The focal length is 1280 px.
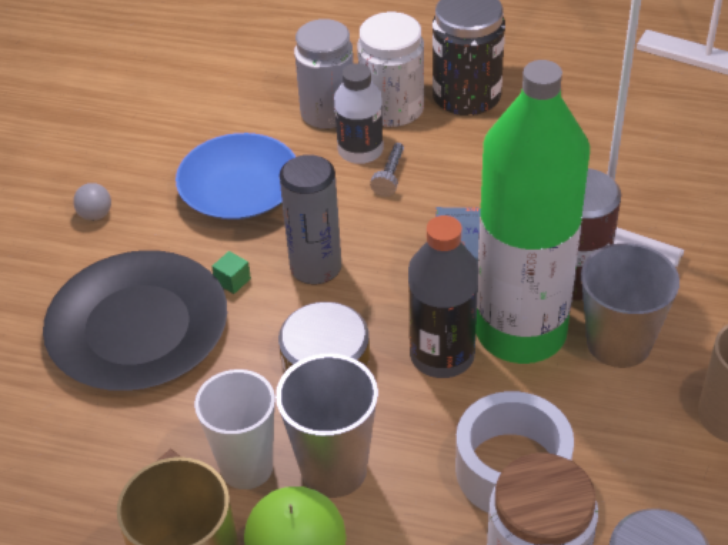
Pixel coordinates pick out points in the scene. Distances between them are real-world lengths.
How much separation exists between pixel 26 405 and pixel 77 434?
0.06m

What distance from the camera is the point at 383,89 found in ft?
4.57

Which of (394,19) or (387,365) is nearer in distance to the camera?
(387,365)

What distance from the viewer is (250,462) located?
3.550ft

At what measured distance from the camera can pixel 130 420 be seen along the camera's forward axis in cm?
117.3

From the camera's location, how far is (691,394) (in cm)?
117.1

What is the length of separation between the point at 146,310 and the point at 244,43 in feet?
1.44

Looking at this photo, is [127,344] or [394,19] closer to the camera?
[127,344]

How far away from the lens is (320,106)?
1409mm

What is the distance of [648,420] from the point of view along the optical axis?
1.15 m

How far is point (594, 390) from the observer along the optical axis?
1.18 meters

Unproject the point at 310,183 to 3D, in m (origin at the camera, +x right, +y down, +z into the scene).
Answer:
(-0.050, -0.083, 1.185)

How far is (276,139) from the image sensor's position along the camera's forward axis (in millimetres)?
1432

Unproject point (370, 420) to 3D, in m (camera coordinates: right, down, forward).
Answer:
(0.005, 0.121, 1.042)

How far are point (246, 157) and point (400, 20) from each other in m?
0.23

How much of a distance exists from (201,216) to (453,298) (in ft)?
1.17
